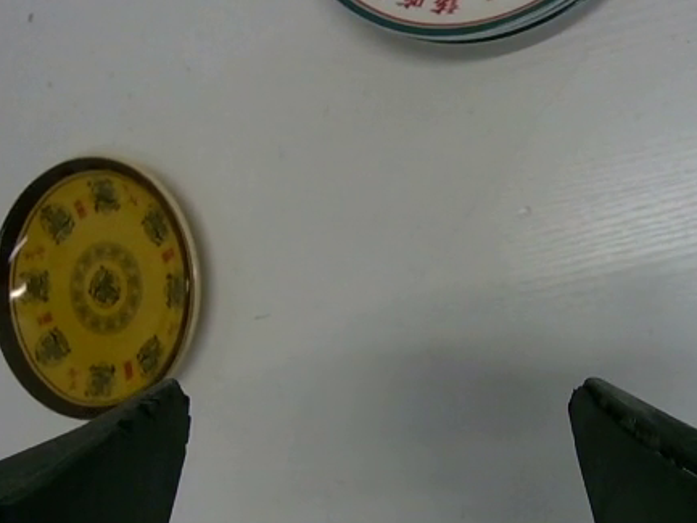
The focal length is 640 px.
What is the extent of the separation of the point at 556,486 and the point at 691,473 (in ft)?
0.70

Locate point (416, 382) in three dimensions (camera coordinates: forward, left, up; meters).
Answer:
(0.310, -0.034, -0.060)

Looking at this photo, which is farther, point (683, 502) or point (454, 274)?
point (454, 274)

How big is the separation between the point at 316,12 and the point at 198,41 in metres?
0.07

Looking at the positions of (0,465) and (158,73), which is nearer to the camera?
(0,465)

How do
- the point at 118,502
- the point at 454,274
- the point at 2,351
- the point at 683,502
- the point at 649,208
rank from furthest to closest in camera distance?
the point at 2,351
the point at 454,274
the point at 649,208
the point at 118,502
the point at 683,502

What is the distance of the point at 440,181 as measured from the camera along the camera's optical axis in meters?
0.31

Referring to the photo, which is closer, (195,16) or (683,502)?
(683,502)

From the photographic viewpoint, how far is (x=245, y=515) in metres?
0.35

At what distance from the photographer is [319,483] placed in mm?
331

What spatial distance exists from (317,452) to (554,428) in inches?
4.88

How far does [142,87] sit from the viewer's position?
0.38 meters

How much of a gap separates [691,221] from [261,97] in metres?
0.22

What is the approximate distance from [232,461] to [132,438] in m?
0.25

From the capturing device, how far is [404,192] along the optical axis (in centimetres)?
31.4

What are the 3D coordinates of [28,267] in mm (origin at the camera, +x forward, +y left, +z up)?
(401, 197, -4)

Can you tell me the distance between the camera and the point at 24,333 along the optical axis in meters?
0.40

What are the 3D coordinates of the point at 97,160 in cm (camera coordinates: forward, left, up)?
(37.3, 14.3, 5.8)

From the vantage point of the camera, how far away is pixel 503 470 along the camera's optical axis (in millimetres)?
291

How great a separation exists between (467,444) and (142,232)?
216 mm

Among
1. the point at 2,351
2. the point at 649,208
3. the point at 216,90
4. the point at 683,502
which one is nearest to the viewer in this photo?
the point at 683,502

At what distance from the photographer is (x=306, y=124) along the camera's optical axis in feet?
1.11

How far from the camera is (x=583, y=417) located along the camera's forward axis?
136 millimetres
